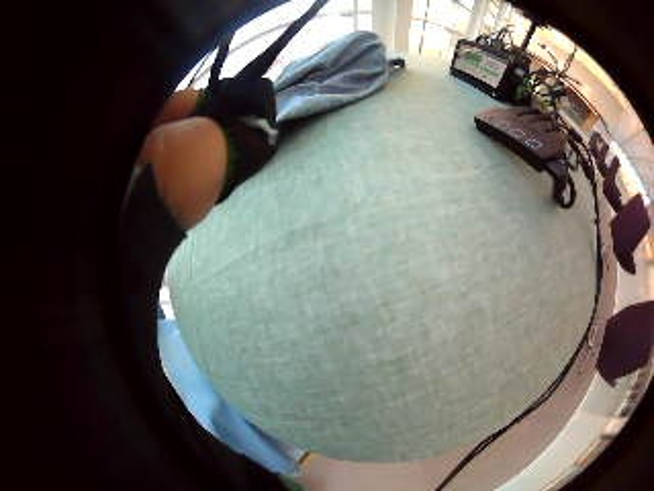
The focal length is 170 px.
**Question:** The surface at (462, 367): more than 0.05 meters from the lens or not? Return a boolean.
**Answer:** true

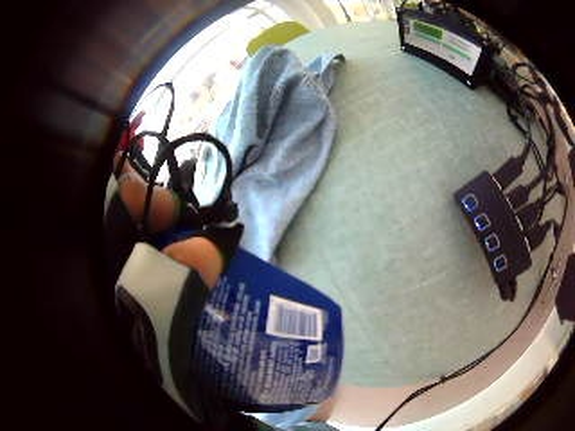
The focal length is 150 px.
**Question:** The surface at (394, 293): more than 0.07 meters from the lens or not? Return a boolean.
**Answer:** true

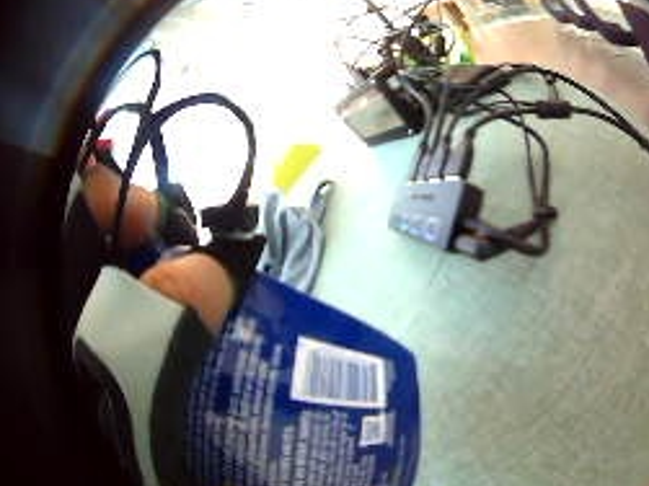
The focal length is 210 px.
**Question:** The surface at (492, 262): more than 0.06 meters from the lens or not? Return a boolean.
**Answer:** true

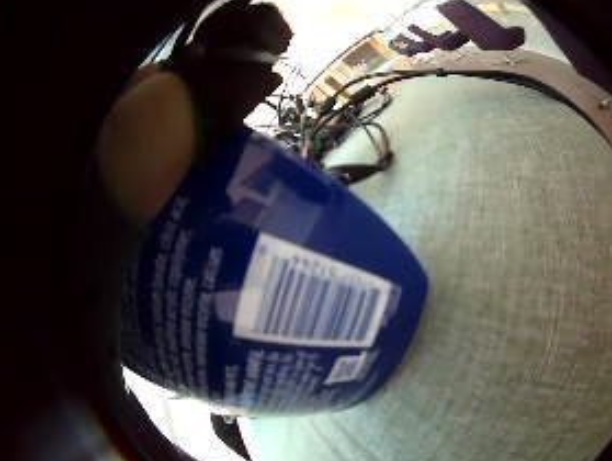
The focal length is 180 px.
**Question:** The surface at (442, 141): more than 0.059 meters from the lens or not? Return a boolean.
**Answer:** true

